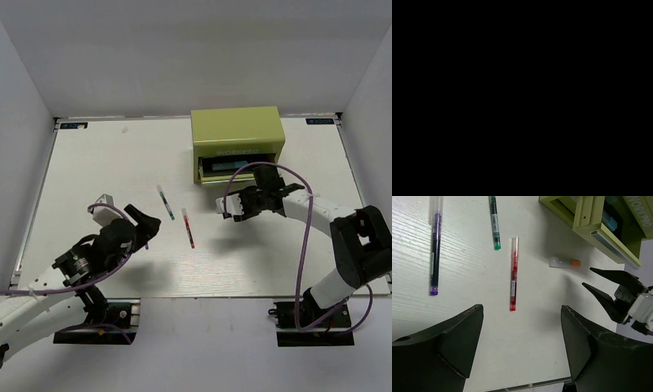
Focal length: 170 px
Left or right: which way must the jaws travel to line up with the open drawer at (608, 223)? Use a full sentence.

To center on the open drawer at (608, 223), the arm must translate right.

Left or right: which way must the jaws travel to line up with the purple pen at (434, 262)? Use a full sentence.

To center on the purple pen at (434, 262), the arm must translate left.

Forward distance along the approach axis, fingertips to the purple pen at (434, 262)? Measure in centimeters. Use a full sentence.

Only counting the approach direction, the purple pen at (434, 262) is forward of the fingertip plane by 9.2 centimetres.

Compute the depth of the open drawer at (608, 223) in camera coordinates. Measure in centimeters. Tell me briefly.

The depth of the open drawer at (608, 223) is 38.2 centimetres.

